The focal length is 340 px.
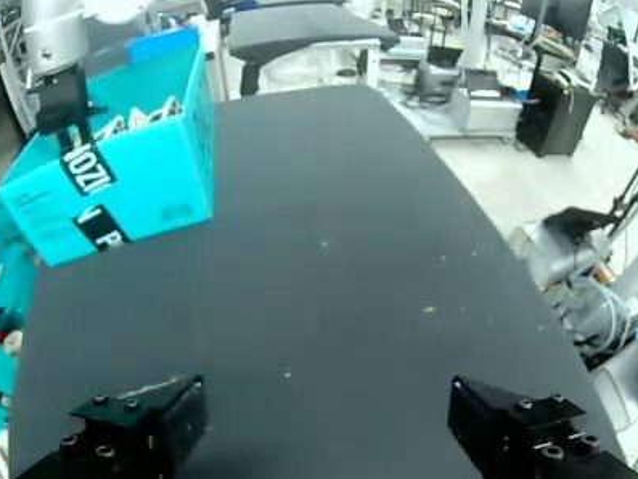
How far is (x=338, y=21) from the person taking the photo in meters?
1.38

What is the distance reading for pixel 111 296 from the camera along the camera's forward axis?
0.36 meters

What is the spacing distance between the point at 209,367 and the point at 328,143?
41.0cm

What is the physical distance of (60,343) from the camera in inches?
12.50

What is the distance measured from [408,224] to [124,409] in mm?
403

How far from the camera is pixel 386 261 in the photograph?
15.37 inches

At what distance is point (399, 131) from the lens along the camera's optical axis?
0.60 m

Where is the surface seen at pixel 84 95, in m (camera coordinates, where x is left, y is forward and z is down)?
(0.353, 0.389, -0.224)

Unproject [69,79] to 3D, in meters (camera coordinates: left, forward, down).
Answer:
(0.354, 0.348, -0.236)

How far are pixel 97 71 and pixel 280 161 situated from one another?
1.16 metres

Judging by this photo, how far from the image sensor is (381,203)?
460mm

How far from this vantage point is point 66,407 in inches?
10.38

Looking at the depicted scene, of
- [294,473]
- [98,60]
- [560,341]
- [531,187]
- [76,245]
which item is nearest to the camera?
[294,473]

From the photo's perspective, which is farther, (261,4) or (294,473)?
(261,4)

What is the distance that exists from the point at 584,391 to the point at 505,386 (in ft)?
0.35

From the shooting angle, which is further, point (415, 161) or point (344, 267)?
point (415, 161)

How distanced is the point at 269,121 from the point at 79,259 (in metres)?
0.42

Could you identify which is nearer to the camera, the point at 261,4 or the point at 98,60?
the point at 98,60

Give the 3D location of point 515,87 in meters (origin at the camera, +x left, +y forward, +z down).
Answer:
(-1.269, 1.802, -1.023)

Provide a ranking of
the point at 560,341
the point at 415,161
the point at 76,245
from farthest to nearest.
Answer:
the point at 415,161, the point at 76,245, the point at 560,341

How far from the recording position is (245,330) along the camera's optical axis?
0.33m

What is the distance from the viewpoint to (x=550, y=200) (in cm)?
159.8

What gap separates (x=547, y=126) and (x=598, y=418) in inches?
83.26
